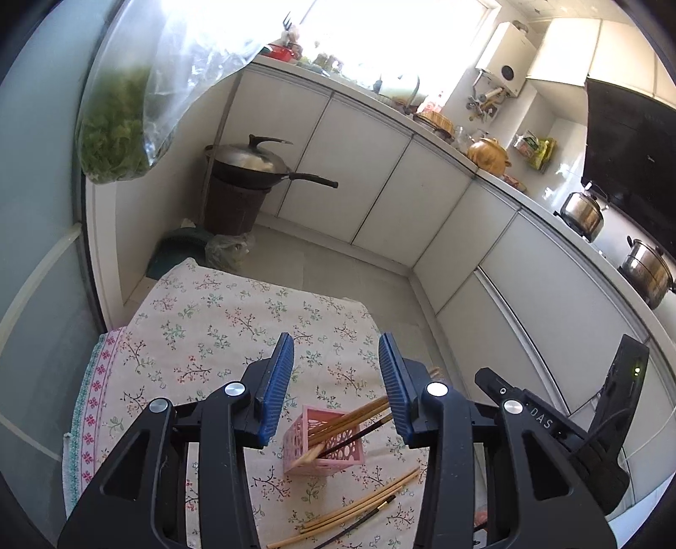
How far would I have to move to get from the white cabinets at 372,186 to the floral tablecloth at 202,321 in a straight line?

About 98 cm.

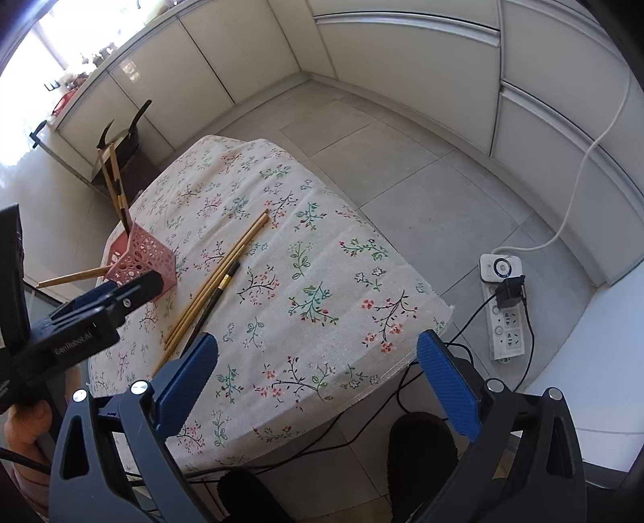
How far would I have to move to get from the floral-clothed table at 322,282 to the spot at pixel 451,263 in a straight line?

About 36 cm.

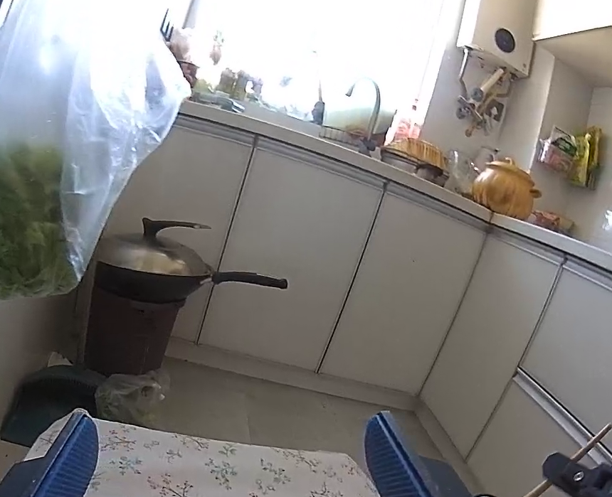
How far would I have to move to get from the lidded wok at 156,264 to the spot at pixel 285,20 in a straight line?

About 132 cm.

